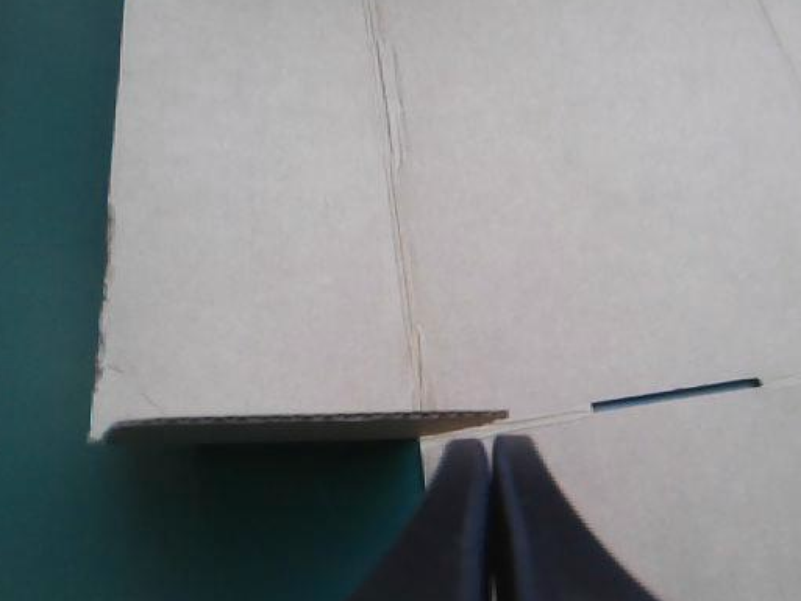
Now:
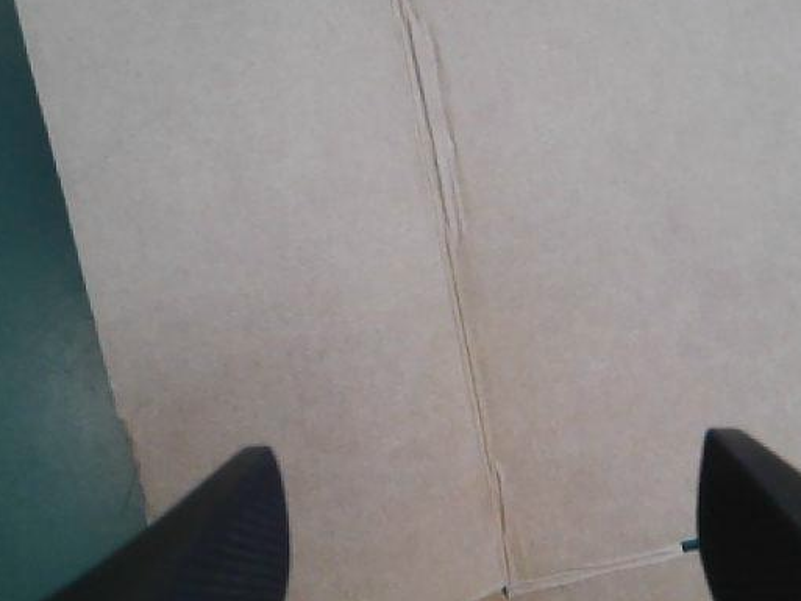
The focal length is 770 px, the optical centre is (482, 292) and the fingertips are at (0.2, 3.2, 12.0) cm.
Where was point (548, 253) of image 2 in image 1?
[470, 175]
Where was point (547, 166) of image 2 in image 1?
[470, 122]
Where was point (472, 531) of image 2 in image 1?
[389, 382]
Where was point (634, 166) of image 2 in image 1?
[536, 123]
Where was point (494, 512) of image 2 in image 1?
[413, 366]
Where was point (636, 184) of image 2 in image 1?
[538, 134]
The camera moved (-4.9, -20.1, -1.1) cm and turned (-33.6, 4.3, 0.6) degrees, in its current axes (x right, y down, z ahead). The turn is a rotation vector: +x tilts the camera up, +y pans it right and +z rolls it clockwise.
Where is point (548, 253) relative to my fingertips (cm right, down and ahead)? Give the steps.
Match in image 1: (470, 175)
Lens distortion: small
Without the rotation = (470, 175) rotated by (33.6, -4.3, -0.6) degrees = (392, -409)
Disparity in y = -409 - 253 = -662 px
Pixels from centre = -409 - 292 = -701 px
Depth = (focal length × move down - pixels from centre × move ahead) / disparity = (770 × (-20.1) - (-701) × (-1.1)) / (-662) = (-15477 - 771.1) / (-662) = -16248.1 / (-662) = 24.5 cm
Right of the camera = (x - centre x) × depth / focal length = (548 - 482) × 24.5 / 770 = 2.1 cm
Down from the camera = (y - centre y) × depth / focal length = (253 - 292) × 24.5 / 770 = -1.2 cm
From the fingertips = (right, down, depth) - fingertips = (2.1, -1.2, 24.5) - (0.2, 3.2, 12.0) = (1.9, -4.4, 12.5) cm
Between the fingers? no
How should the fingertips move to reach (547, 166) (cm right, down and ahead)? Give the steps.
Match in image 1: (470, 122)
Lens distortion: small
Without the rotation = (470, 122) rotated by (33.6, -4.3, -0.6) degrees = (388, -509)
Disparity in y = -509 - 166 = -675 px
Pixels from centre = -509 - 292 = -801 px
Depth = (focal length × move down - pixels from centre × move ahead) / disparity = (770 × (-20.1) - (-801) × (-1.1)) / (-675) = (-15477 - 881.1) / (-675) = -16358.1 / (-675) = 24.2 cm
Right of the camera = (x - centre x) × depth / focal length = (547 - 482) × 24.2 / 770 = 2.0 cm
Down from the camera = (y - centre y) × depth / focal length = (166 - 292) × 24.2 / 770 = -4.0 cm
From the fingertips = (right, down, depth) - fingertips = (2.0, -4.0, 24.2) - (0.2, 3.2, 12.0) = (1.8, -7.2, 12.2) cm
Between the fingers? no
